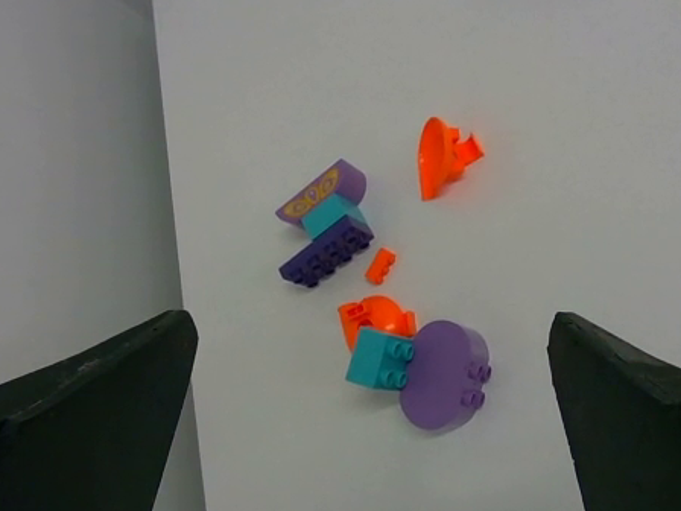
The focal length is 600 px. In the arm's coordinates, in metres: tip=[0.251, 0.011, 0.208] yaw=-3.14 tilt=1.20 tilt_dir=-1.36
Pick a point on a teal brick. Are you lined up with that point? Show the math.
Teal brick: pixel (382, 356)
Where the gripper would land if lowered vertically: (561, 377)
Error right in the image ≈ -0.084 m
Error up in the image ≈ 0.010 m
Image right, in the arm's axes = (cos(yaw), sin(yaw)) = (cos(-3.14), sin(-3.14)) = (-1.000, -0.002)
Image up, in the arm's axes = (-sin(yaw), cos(yaw)) = (0.002, -1.000)
Move = error right × image right + error up × image up = -0.084 × (-1.000, -0.002) + 0.010 × (0.002, -1.000) = (0.084, -0.010) m
Goal = tip + move = (0.251, 0.011) + (0.084, -0.010) = (0.335, 0.001) m
Length of the move = √(0.084² + (-0.010)²) = 0.085 m
Lined up (within 0.02 m)? 0.085 ≥ 0.02, so no
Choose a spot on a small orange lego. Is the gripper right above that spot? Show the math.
Small orange lego: pixel (443, 155)
Where the gripper would land if lowered vertically: (561, 377)
Error right in the image ≈ -0.063 m
Error up in the image ≈ 0.144 m
Image right, in the arm's axes = (cos(yaw), sin(yaw)) = (cos(-3.14), sin(-3.14)) = (-1.000, -0.002)
Image up, in the arm's axes = (-sin(yaw), cos(yaw)) = (0.002, -1.000)
Move = error right × image right + error up × image up = -0.063 × (-1.000, -0.002) + 0.144 × (0.002, -1.000) = (0.063, -0.144) m
Goal = tip + move = (0.251, 0.011) + (0.063, -0.144) = (0.314, -0.133) m
Length of the move = √(0.063² + (-0.144)²) = 0.157 m
Lined up (within 0.02 m)? 0.157 ≥ 0.02, so no
